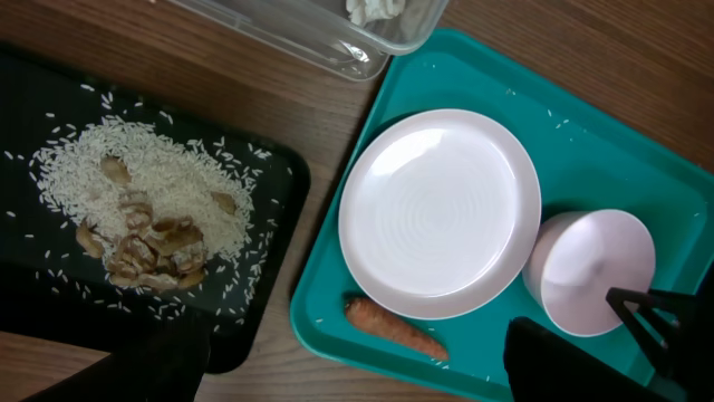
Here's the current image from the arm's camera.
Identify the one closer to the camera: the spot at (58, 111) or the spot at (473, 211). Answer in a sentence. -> Of the spot at (58, 111) and the spot at (473, 211), the shallower in depth is the spot at (58, 111).
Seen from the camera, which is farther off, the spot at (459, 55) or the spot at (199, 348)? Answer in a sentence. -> Comparing the spot at (199, 348) and the spot at (459, 55), the more distant object is the spot at (459, 55).
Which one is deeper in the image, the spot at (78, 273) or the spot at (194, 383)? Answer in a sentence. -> In terms of distance to the camera, between the spot at (194, 383) and the spot at (78, 273) the larger belongs to the spot at (78, 273).
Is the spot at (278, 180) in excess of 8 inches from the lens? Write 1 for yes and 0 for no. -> 1
